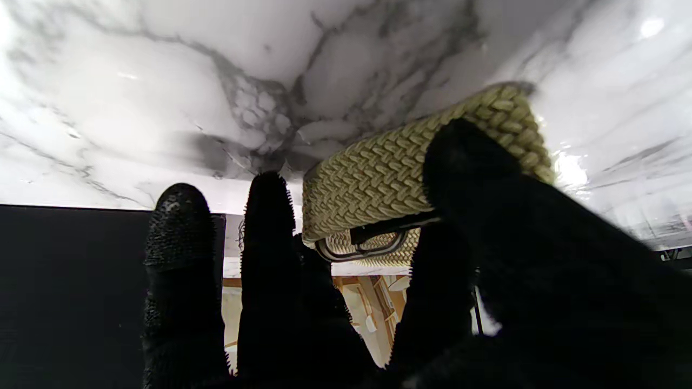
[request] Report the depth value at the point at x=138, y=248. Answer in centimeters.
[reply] Its depth is about 16.1 centimeters.
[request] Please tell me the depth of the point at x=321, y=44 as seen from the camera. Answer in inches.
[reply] 2.8 inches.
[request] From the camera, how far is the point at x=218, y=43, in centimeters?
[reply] Approximately 6.8 centimeters.
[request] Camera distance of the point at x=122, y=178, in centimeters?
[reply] It's about 12.8 centimeters away.
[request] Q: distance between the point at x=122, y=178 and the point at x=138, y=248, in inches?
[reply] Around 2.0 inches, point to point.
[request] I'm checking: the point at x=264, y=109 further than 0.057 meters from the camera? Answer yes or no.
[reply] Yes.
